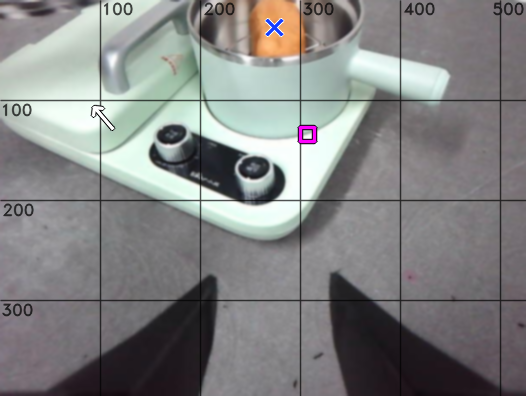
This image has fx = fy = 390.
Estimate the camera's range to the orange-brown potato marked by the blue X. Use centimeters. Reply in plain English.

It's roughly 33.4cm from the lens.

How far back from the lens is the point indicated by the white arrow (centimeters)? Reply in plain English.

About 35.7cm from the camera.

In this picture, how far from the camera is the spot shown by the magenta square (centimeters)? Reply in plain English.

About 37.2cm from the camera.

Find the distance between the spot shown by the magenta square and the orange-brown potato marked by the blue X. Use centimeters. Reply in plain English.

That's roughly 9.9cm.

